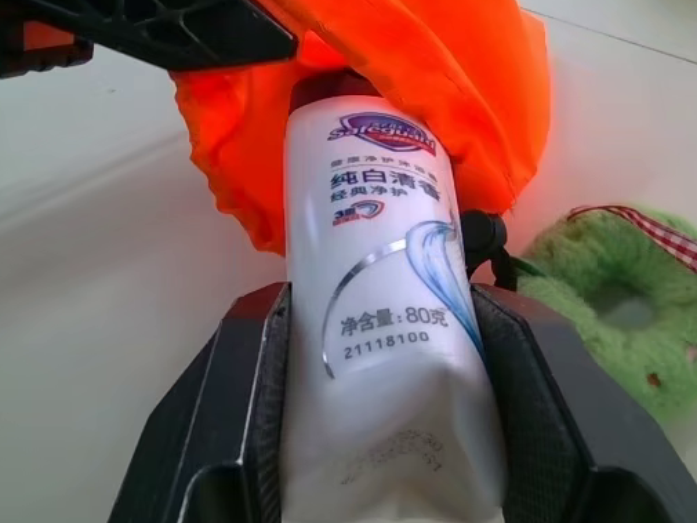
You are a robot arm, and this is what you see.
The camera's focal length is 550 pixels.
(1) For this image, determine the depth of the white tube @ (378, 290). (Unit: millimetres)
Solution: 79 mm
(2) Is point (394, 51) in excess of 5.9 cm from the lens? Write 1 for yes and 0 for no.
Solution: 1
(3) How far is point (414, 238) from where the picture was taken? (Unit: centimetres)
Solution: 9 cm
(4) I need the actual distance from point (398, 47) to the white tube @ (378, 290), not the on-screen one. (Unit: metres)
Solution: 0.07 m
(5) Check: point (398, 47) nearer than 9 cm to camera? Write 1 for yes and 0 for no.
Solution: 0
